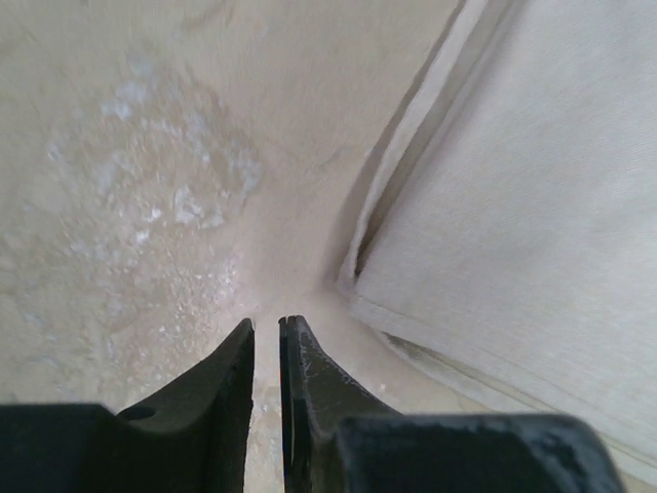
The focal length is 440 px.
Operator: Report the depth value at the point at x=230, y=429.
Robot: 8.3 centimeters
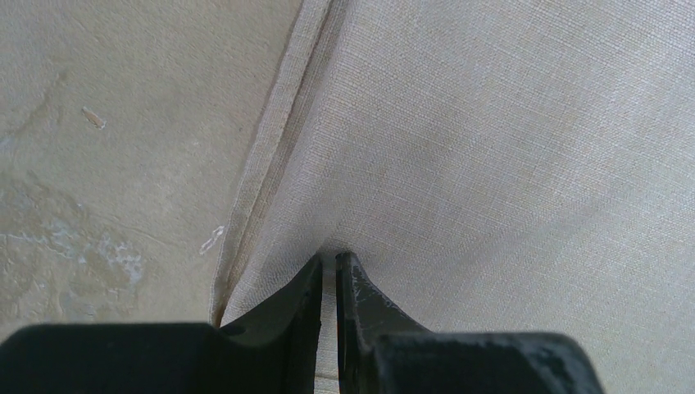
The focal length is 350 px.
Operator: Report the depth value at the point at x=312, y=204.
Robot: 14.6 centimeters
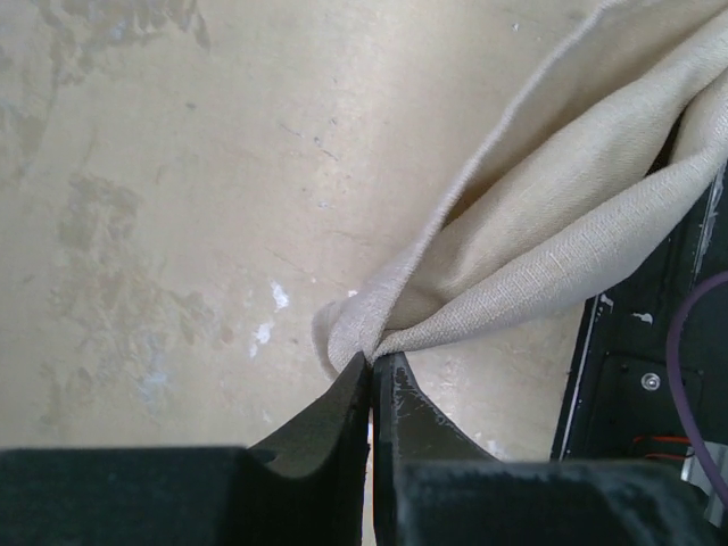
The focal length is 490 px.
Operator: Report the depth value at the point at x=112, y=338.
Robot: 48.0 centimeters
